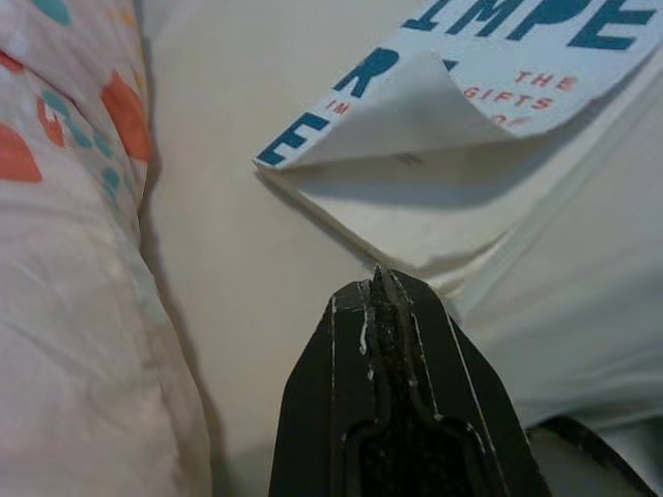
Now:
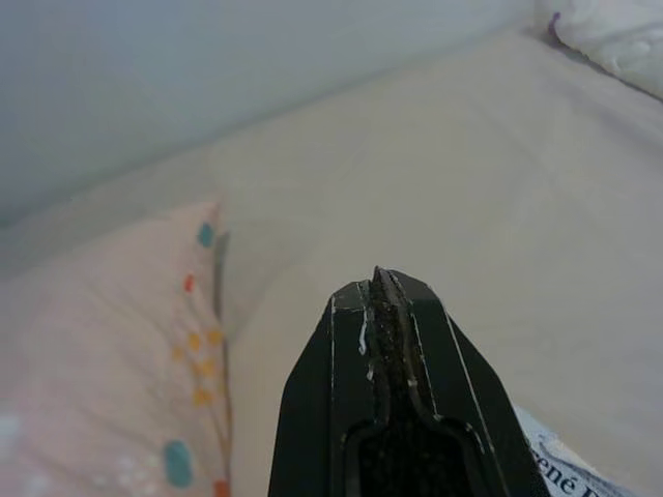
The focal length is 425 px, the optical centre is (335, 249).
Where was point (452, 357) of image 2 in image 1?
on the gripper
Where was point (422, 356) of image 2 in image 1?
on the gripper
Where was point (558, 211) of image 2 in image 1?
out of view
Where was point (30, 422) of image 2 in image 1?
out of view
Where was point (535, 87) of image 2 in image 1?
out of view
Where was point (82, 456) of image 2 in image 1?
out of view
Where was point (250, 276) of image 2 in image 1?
out of view
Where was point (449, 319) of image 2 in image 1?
on the gripper
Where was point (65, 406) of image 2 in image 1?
out of view
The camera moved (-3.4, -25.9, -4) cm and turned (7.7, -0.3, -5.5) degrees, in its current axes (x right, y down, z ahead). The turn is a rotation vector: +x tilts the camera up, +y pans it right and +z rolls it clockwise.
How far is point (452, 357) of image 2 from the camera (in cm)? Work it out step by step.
Same point in image 1: it moves with the camera, so can't triangulate
Estimated depth ≈ 6.9 cm
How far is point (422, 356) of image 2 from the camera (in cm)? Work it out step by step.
Same point in image 1: it moves with the camera, so can't triangulate
Estimated depth ≈ 6.8 cm
